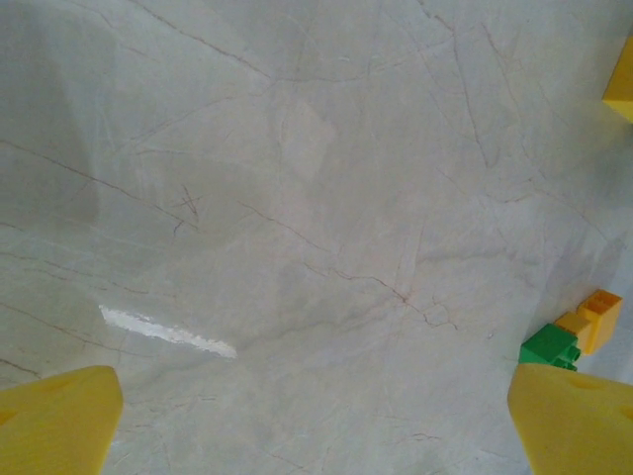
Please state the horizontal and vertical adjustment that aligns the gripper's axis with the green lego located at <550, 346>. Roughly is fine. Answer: Right 15 cm / down 10 cm.
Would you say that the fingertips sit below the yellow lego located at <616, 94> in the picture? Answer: Yes.
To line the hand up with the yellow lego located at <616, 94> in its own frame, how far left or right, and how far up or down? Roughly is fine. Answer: Right 15 cm / up 5 cm.
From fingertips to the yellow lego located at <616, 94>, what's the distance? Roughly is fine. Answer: 21 cm.
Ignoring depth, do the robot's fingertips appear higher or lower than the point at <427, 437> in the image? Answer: Higher.
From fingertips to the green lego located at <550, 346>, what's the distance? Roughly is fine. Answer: 22 cm.
